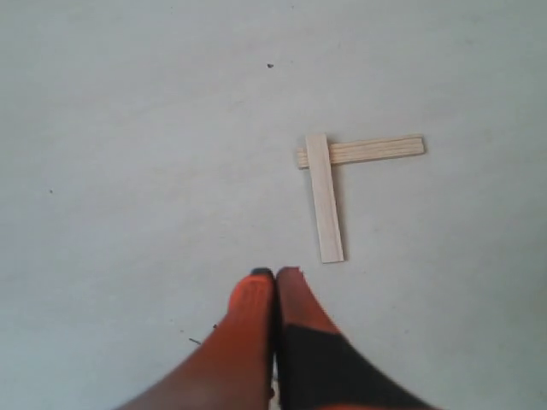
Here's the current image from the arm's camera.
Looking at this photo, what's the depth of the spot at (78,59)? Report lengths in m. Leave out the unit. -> 0.409
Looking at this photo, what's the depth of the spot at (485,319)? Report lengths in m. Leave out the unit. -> 0.331
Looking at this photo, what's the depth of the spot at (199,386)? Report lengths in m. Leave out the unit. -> 0.064
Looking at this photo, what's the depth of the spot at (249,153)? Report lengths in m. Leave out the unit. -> 0.377
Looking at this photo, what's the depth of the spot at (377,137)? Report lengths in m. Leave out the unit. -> 0.385
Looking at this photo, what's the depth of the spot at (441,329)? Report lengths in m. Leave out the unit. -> 0.327
